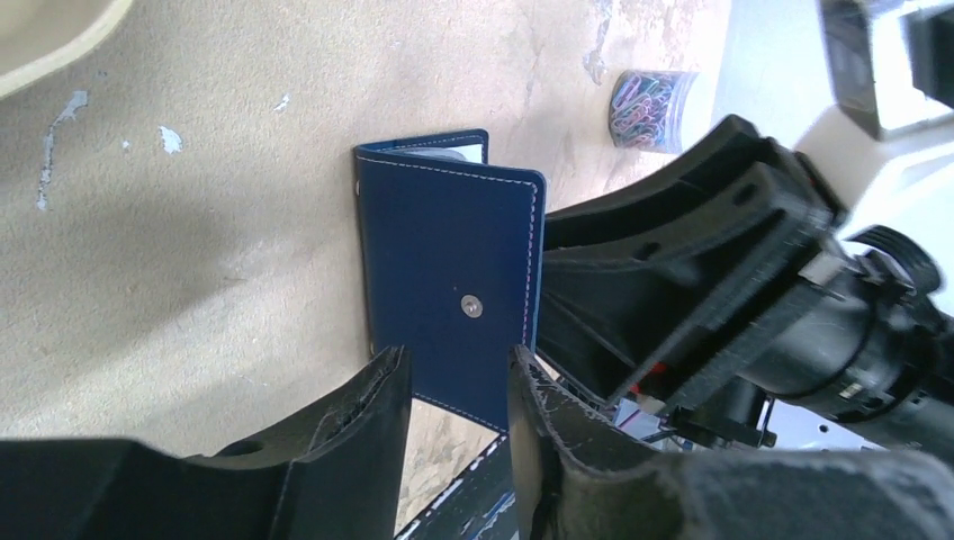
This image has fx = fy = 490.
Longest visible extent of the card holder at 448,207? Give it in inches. 5.0 inches
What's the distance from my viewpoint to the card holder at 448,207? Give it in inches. 6.5 inches
